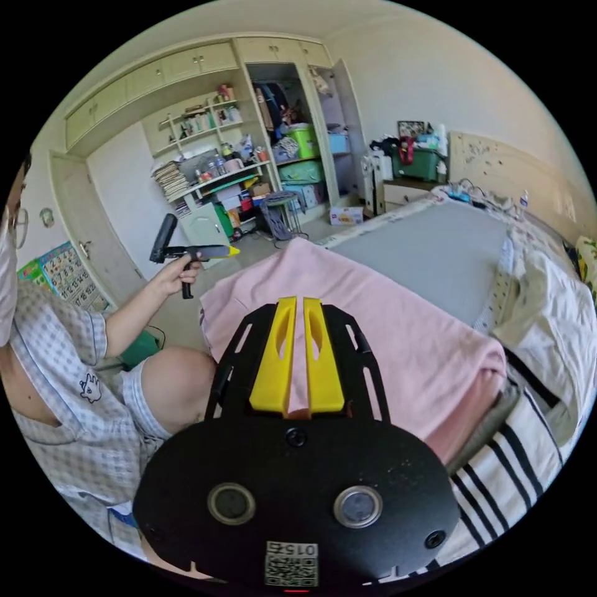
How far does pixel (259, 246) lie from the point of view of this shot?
It's about 214.9 centimeters away.
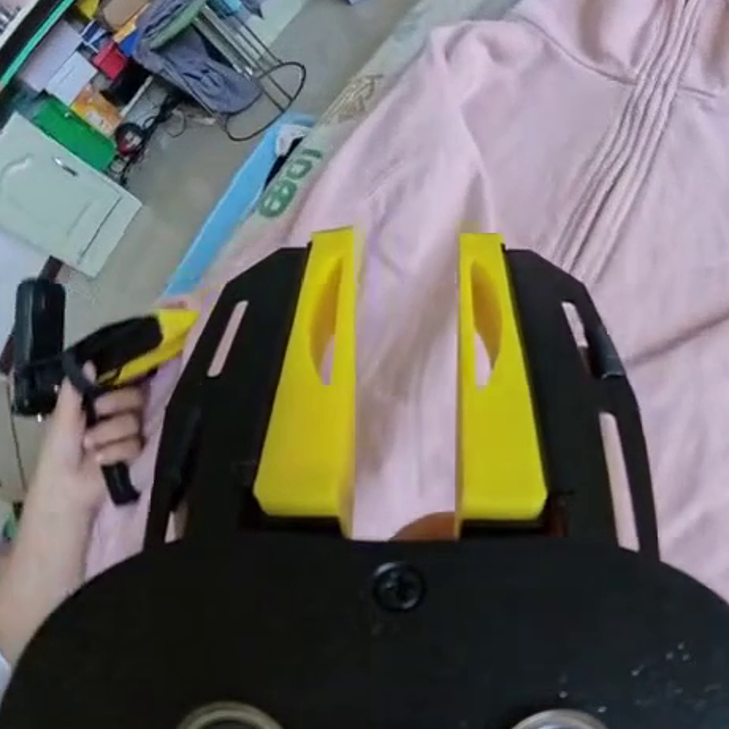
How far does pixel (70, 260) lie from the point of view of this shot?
It's about 179.9 centimeters away.
